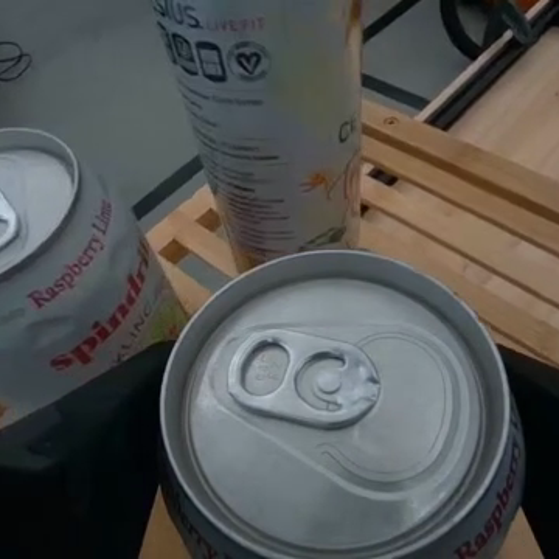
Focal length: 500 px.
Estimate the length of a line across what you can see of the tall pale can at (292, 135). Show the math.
Actual size ≈ 5.2 cm
Edges: (194, 135), (361, 135)
Size in pixels = 361 − 194 = 167 px
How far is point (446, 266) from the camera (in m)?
0.240
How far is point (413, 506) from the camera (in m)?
0.072
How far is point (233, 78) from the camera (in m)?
0.126
